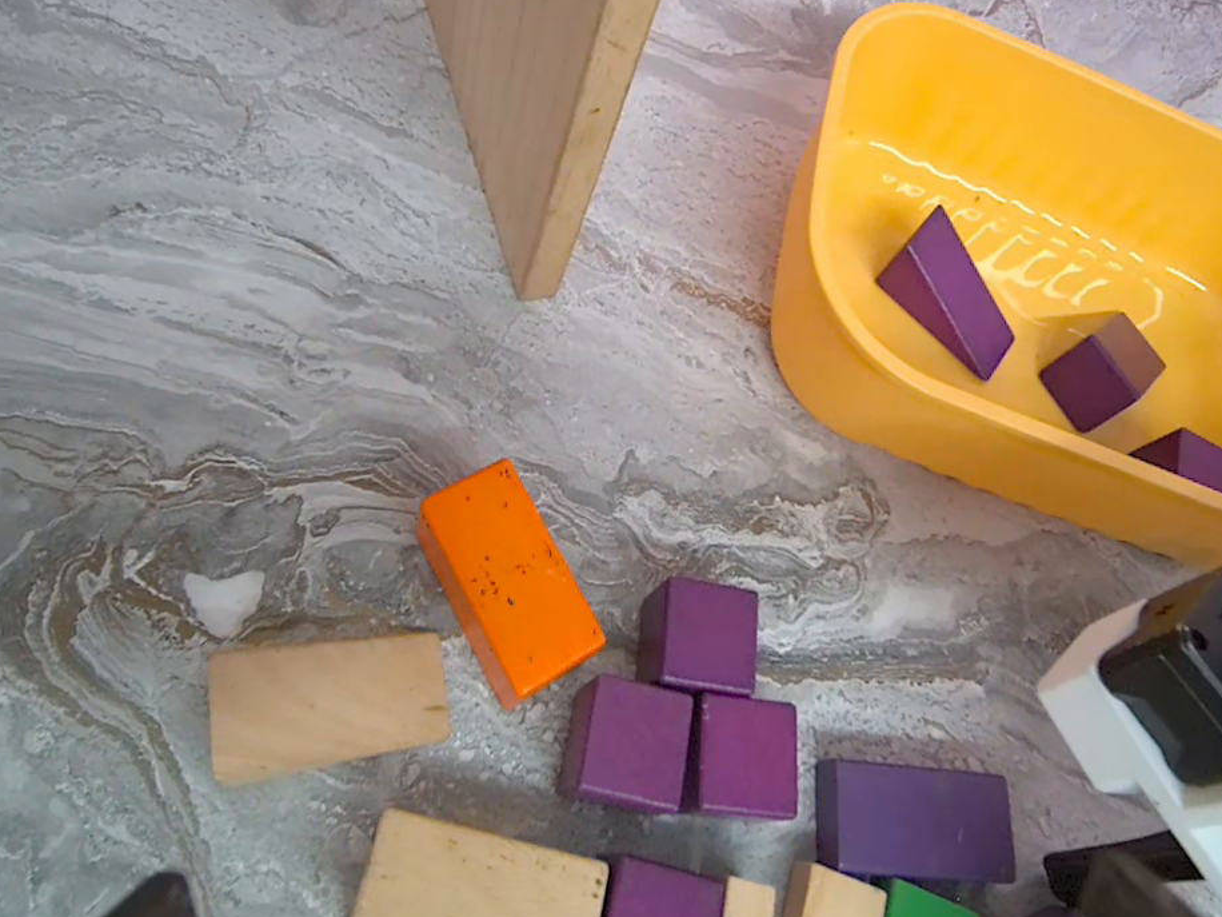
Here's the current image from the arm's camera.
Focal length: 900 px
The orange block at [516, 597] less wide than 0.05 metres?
yes
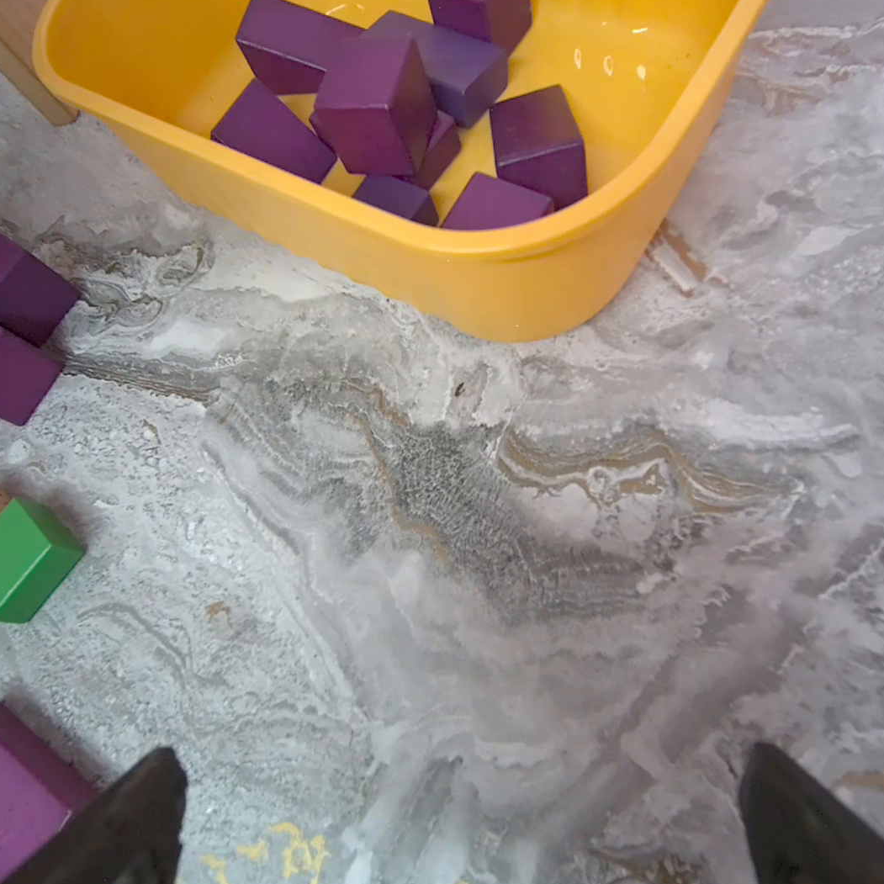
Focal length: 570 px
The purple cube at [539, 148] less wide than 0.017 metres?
no
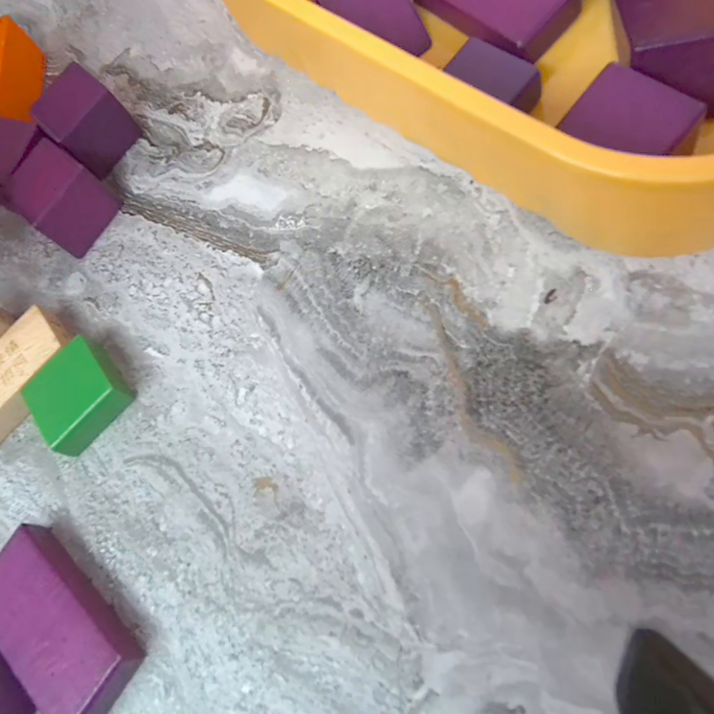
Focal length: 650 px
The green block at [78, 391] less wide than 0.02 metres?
no
